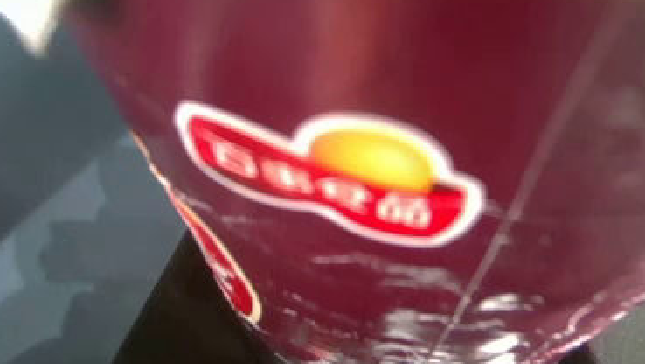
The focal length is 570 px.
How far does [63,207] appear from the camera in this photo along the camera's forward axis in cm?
24.5

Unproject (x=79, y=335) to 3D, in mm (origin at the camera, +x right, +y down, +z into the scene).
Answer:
(-93, 58, 223)

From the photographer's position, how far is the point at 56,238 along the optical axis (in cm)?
23.8

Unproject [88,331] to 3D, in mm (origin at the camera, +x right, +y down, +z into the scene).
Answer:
(-90, 57, 224)

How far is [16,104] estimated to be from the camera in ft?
0.860

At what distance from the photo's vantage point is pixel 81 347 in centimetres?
22.1

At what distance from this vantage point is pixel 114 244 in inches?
9.46

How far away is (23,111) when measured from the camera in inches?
10.28

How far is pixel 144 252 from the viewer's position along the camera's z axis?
0.788 ft

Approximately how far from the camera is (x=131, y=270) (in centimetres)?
23.6

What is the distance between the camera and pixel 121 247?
240 mm
